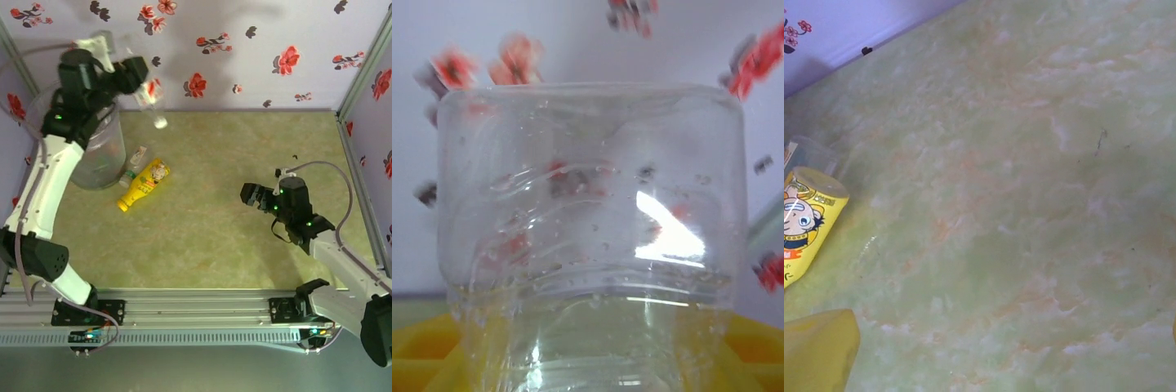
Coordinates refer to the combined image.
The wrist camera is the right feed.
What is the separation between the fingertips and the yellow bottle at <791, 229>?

Distance from the claw tips to the yellow bottle at <791, 229> is estimated at 33.9 cm.

